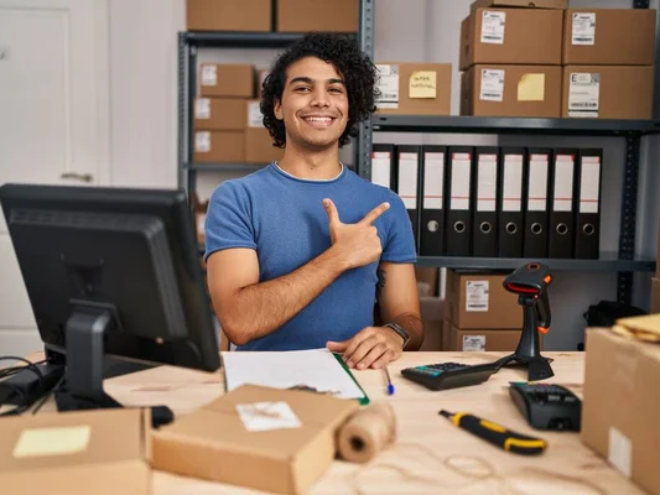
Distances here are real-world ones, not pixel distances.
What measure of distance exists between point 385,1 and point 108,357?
9.19ft

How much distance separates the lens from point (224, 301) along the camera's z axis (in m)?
1.49

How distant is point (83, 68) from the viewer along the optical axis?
10.6 ft

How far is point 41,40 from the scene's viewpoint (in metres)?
3.22

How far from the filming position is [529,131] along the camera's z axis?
7.70ft

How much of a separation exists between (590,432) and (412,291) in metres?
0.88

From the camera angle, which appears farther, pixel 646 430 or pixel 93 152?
pixel 93 152

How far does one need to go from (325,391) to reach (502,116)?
142cm

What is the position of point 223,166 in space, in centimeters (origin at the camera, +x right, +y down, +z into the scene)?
(-49, -37, 299)

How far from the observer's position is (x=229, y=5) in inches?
114

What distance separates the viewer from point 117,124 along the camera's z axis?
333 centimetres

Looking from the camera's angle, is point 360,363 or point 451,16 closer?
point 360,363

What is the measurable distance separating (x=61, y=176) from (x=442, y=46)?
6.53ft

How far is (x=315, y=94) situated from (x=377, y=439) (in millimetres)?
1153

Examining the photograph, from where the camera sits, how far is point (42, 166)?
10.8 ft

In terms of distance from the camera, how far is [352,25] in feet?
9.44

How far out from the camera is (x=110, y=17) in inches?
129

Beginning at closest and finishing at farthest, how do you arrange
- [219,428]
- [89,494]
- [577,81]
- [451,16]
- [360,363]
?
[89,494] → [219,428] → [360,363] → [577,81] → [451,16]

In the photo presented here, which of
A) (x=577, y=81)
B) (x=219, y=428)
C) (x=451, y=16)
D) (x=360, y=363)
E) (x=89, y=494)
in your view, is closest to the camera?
(x=89, y=494)

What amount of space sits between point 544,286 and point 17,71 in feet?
9.77

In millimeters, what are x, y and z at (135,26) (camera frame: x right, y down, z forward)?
(-983, -1117, 3285)

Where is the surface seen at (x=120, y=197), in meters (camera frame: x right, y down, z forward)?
(-0.27, -0.06, 0.83)
